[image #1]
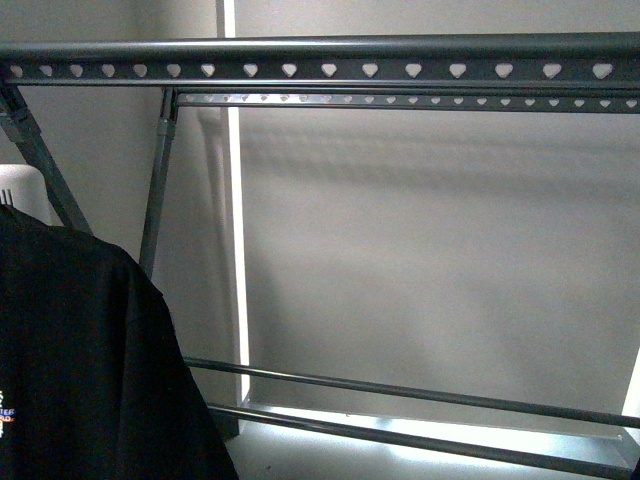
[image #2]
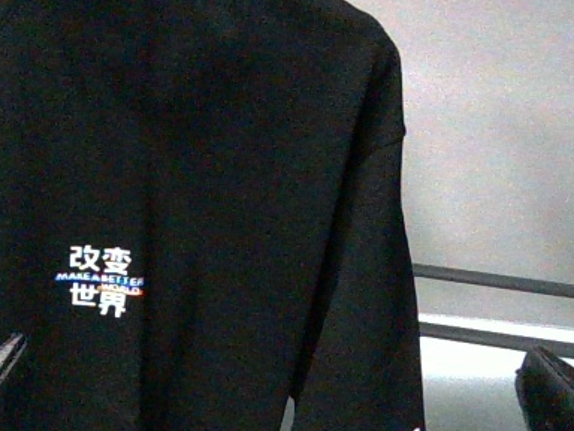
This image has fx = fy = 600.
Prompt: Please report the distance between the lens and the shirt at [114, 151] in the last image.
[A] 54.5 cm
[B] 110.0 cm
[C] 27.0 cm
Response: C

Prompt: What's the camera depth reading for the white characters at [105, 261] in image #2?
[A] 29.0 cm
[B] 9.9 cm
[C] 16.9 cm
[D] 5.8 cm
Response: A

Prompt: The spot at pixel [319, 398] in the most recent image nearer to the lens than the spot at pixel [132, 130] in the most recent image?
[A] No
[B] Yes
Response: A

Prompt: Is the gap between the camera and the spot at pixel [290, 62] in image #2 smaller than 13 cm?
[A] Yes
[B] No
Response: B

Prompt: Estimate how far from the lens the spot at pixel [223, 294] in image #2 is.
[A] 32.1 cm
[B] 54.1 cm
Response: A

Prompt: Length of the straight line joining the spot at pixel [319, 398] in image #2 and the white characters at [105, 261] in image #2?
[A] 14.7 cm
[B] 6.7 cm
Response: A

